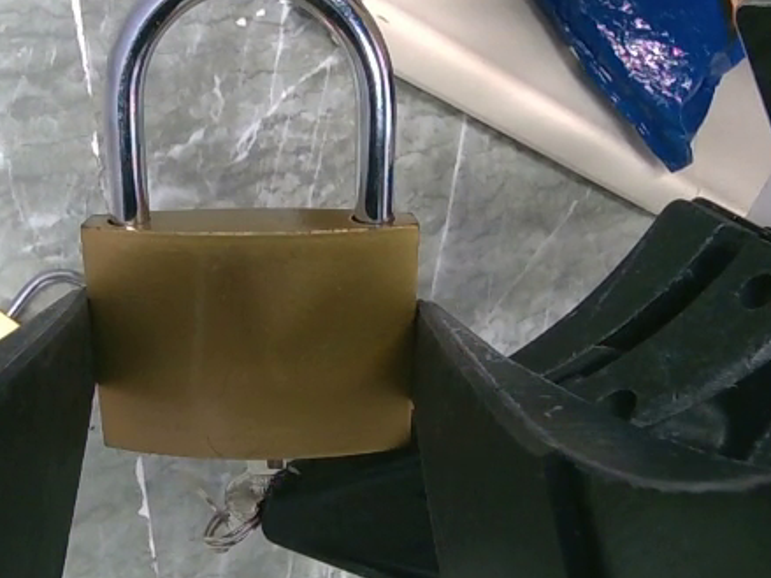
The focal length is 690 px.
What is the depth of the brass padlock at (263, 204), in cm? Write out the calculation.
Physical span ≈ 5.5 cm
Opposite edges: (111, 204), (392, 204)
Span in pixels = 392 − 111 = 281 px
Distance = focal length × physical span ÷ span in pixels = 690 × 5.5 ÷ 281 = 13.5 cm
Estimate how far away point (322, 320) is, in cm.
13.4
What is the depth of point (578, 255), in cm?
37.5
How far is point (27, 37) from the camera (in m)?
0.256
